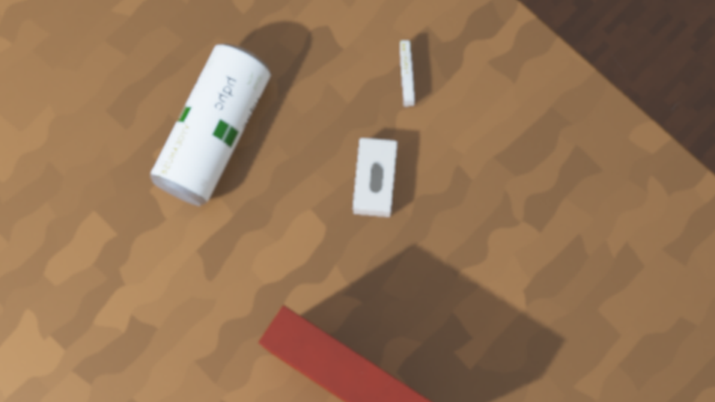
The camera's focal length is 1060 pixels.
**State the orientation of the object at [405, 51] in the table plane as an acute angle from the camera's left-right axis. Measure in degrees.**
86 deg

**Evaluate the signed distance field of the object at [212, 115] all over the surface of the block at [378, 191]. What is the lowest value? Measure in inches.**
4 in

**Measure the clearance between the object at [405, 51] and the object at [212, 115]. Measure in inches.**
5 in

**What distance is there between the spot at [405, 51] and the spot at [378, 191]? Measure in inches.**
5 in

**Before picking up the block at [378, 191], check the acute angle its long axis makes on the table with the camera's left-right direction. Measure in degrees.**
84 deg

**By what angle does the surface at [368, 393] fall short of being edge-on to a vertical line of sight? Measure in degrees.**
90 deg

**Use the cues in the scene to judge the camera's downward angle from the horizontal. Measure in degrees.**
77 deg

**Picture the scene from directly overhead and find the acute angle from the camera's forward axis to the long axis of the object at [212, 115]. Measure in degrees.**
29 deg

